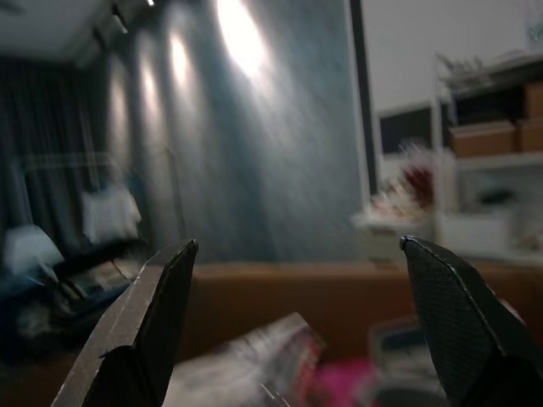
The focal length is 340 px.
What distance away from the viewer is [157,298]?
75 millimetres

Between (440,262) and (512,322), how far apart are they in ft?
0.068

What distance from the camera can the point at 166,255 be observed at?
0.292ft

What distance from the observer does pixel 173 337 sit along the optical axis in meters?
0.082

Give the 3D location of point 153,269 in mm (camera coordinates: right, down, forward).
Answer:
(-29, 17, 84)

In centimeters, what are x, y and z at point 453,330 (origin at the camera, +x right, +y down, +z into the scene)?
(4.1, 3.0, 7.8)

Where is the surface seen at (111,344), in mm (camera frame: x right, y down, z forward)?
(-31, 28, 65)

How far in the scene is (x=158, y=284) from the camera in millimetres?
79

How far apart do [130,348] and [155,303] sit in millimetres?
11

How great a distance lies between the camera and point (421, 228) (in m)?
1.302

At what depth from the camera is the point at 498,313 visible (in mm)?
72

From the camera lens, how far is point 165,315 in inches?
3.08

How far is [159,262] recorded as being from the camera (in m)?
0.086

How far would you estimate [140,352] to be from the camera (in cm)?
6.7
